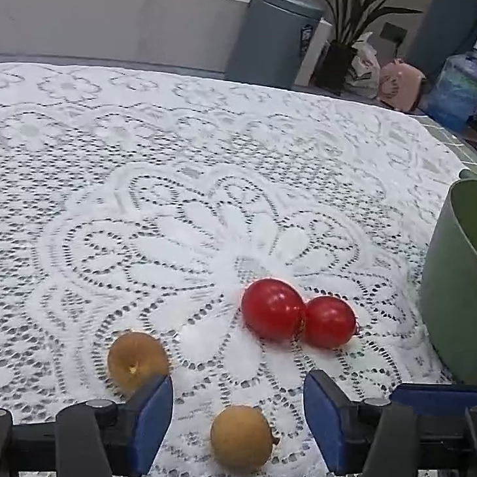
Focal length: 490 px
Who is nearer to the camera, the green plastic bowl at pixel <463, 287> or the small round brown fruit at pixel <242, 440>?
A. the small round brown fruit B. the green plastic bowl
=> A
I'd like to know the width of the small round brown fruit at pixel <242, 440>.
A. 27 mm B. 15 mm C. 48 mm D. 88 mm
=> A
